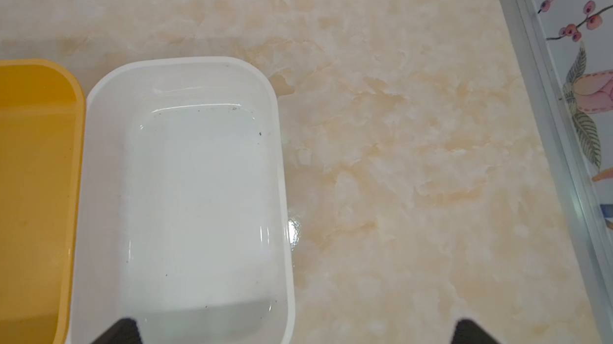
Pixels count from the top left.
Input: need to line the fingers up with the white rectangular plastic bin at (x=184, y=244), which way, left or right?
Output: left
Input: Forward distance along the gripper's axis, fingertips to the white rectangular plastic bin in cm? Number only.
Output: 18
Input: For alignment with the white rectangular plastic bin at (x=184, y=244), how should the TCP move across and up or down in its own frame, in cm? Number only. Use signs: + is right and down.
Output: [-11, 12]
